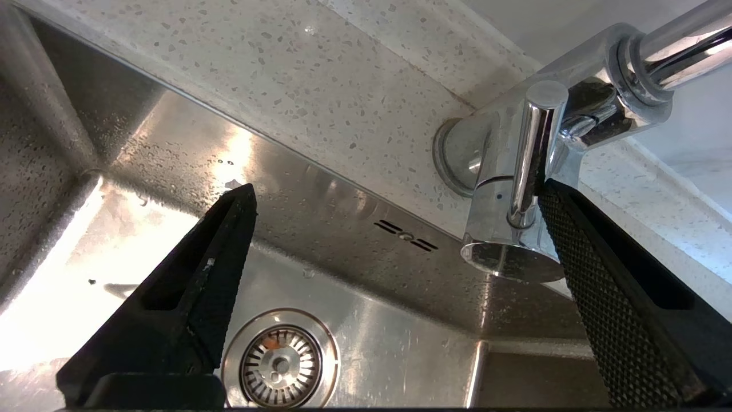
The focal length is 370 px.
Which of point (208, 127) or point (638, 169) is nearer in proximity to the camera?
point (208, 127)

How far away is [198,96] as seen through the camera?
202 millimetres

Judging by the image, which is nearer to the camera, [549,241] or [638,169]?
[549,241]

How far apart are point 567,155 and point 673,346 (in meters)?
0.13

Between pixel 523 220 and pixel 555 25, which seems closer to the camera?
pixel 523 220

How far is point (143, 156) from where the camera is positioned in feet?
0.95

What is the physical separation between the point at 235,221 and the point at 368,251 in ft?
0.78

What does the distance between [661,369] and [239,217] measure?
99mm

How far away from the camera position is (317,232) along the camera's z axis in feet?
1.07

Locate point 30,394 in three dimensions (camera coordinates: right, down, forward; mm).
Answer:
(-268, 148, 295)

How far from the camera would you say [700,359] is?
0.208 ft

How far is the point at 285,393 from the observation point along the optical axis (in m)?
0.39

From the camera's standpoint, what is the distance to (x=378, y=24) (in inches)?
9.40

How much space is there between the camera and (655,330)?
6.9 centimetres

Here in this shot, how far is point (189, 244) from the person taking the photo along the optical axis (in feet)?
0.29

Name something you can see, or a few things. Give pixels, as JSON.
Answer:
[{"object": "thin lever", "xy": [529, 154]}]

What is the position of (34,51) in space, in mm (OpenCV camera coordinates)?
(-172, -82, 192)

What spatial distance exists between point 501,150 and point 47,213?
363mm
